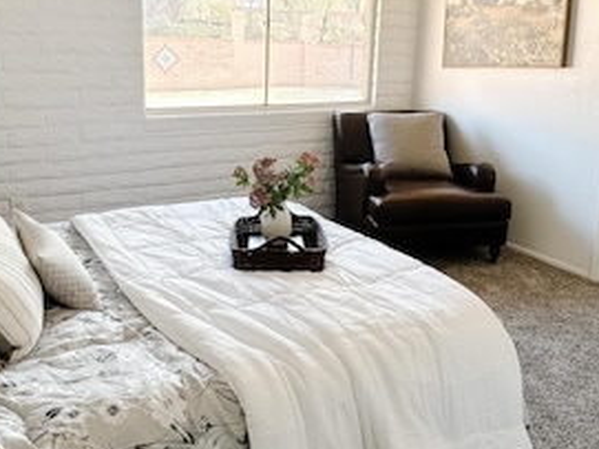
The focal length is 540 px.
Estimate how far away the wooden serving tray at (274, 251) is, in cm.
178.7
